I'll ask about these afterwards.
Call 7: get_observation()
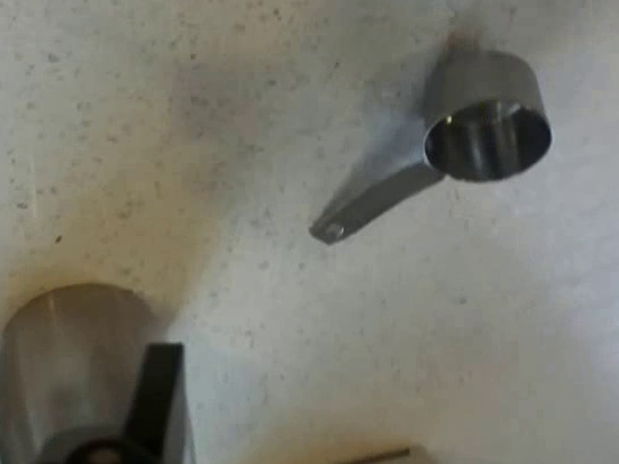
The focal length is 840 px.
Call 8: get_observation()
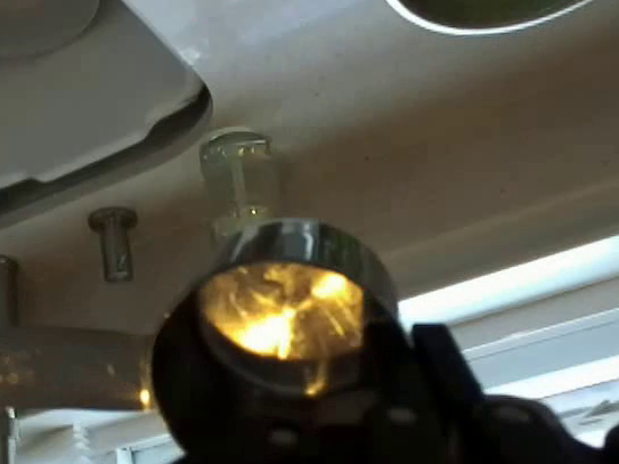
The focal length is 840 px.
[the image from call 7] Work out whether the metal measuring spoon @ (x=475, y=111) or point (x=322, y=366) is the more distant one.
point (x=322, y=366)
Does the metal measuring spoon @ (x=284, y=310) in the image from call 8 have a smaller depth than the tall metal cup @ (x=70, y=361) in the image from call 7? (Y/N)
Y
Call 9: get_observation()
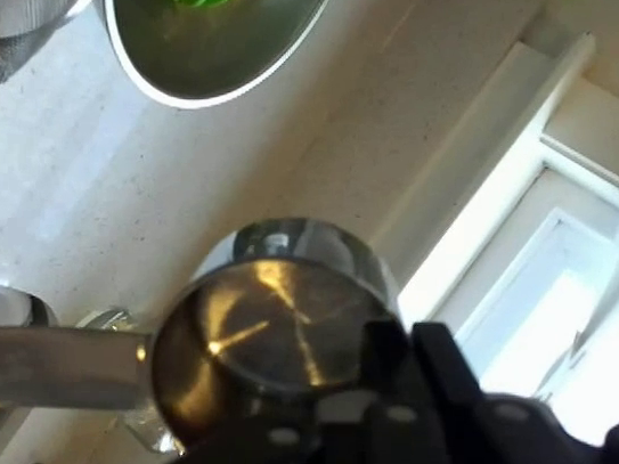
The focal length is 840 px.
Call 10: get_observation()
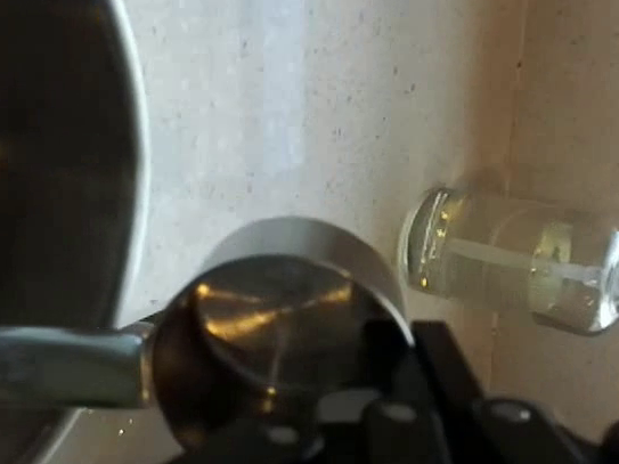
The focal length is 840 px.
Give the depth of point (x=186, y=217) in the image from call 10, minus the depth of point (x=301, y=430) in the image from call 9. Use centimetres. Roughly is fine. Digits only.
25
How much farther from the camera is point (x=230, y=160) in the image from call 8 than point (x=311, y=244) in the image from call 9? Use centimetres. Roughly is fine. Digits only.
62
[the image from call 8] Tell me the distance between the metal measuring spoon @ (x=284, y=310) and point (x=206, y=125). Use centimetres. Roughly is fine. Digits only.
62
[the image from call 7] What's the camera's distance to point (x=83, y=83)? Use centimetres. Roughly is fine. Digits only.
32
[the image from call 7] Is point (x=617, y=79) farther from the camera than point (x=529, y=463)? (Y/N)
N
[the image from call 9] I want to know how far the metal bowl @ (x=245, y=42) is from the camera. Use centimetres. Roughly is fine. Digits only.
56
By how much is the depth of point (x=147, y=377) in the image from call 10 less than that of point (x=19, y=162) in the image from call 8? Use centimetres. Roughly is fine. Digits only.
62
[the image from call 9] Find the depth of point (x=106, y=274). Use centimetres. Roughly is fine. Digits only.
68
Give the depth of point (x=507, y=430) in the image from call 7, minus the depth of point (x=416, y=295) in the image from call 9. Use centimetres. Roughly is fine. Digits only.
-20
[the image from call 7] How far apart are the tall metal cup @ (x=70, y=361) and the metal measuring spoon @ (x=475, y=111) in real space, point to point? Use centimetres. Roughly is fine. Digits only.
20
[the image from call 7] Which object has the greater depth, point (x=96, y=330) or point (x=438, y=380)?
point (x=438, y=380)
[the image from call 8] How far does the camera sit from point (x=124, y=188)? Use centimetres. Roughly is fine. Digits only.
85
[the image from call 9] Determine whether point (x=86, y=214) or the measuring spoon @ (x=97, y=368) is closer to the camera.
measuring spoon @ (x=97, y=368)
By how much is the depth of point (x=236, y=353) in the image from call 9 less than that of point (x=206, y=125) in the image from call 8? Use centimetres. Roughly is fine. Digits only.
61
